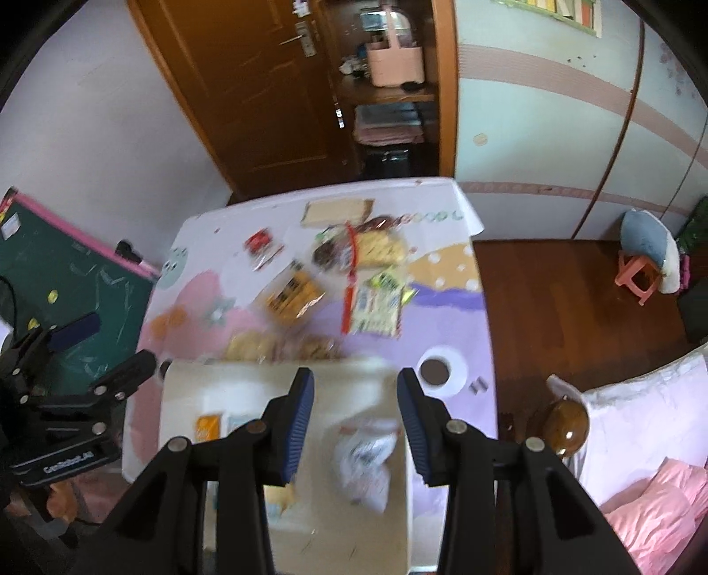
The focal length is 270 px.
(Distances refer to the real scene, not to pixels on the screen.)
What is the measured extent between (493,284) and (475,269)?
81.4 cm

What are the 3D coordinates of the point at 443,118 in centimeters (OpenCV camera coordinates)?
(26.3, -55.3, 63.4)

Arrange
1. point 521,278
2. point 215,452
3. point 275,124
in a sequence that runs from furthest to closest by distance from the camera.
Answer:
point 275,124
point 521,278
point 215,452

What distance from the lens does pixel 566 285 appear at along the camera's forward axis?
0.99 m

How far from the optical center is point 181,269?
20.02 inches

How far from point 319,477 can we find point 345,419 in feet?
0.26

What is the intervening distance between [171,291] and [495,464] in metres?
0.61

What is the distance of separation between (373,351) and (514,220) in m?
1.06

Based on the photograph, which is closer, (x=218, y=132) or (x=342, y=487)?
(x=342, y=487)

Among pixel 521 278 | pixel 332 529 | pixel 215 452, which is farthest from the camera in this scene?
pixel 521 278

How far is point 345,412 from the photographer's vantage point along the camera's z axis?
0.31m

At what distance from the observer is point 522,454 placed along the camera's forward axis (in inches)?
2.43

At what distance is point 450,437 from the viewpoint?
0.07m

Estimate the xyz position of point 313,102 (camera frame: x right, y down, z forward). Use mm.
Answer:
(-209, -1014, 1067)

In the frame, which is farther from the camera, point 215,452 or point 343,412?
point 343,412

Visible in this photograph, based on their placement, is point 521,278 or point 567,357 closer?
point 567,357

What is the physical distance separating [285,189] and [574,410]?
1787 mm

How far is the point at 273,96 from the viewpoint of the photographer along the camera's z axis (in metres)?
1.02

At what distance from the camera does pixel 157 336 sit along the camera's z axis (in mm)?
440

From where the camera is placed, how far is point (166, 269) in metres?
0.52

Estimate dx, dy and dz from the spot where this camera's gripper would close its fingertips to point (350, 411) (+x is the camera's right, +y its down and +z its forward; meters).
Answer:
(-0.006, 0.094, 0.184)

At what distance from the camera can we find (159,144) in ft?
2.98

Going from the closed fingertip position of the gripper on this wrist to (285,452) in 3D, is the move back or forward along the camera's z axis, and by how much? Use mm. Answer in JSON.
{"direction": "back", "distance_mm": 58}

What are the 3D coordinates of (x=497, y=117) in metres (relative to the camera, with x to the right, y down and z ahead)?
(0.447, -0.588, 0.609)

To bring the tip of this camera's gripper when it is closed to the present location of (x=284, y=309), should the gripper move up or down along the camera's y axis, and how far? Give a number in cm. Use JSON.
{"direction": "up", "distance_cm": 2.9}

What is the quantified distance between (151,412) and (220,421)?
0.611 ft

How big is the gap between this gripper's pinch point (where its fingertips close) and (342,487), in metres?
0.20
